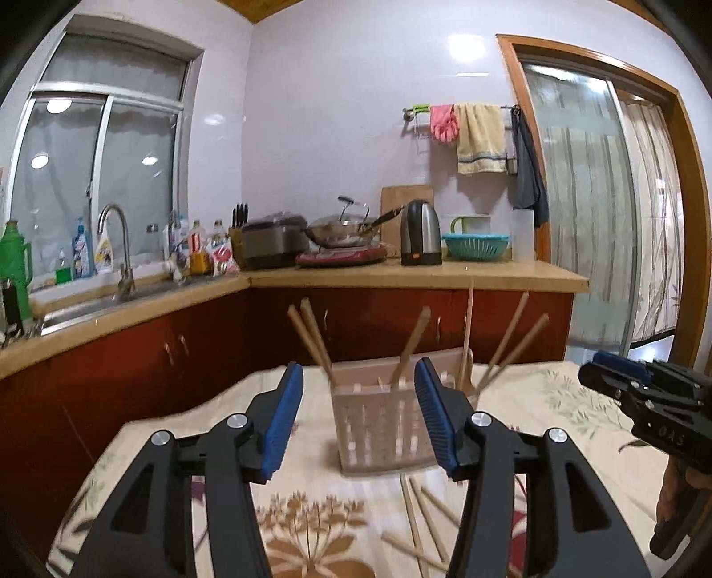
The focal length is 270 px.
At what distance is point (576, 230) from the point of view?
1.17 meters

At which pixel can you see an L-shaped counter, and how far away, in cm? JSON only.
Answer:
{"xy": [445, 276], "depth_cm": 71.6}

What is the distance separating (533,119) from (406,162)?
0.71 meters

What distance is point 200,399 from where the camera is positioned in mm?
727

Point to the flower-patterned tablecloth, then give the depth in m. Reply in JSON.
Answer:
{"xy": [556, 400], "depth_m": 0.394}

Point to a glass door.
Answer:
(592,214)

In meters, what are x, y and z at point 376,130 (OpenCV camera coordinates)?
(0.096, -0.877, 1.224)

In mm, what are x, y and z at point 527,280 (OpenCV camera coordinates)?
(456, -50, 633)

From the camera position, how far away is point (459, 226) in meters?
1.03

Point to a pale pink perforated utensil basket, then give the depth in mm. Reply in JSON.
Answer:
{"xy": [383, 427], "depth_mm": 287}

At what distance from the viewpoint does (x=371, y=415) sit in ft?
0.92

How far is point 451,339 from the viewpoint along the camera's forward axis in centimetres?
75.6

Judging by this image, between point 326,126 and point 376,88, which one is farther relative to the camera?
point 326,126

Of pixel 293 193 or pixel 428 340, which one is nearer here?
pixel 428 340

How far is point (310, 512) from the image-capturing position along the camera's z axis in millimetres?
248

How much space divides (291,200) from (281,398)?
1.56 meters

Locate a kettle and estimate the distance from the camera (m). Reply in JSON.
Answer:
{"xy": [421, 231], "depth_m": 0.870}

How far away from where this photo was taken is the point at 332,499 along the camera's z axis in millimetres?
270

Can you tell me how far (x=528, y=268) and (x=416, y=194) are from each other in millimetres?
653

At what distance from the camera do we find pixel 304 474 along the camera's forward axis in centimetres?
31.3

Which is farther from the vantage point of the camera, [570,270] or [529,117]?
[570,270]

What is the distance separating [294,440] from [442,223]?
99.6 cm
